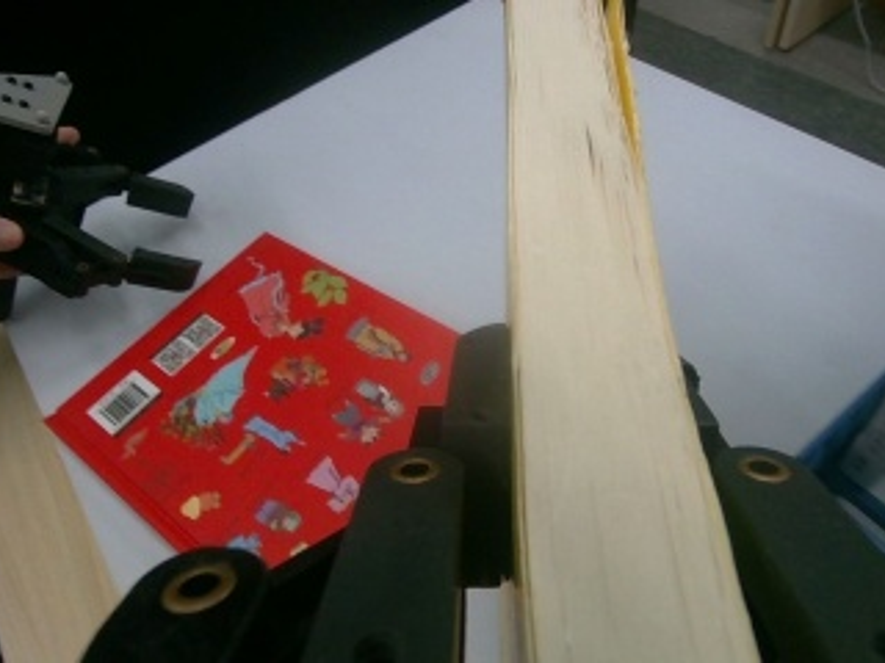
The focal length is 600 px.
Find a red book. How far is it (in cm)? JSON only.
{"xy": [272, 401], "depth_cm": 33.3}
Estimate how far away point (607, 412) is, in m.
0.07
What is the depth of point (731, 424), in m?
0.30
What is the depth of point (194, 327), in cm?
37.2
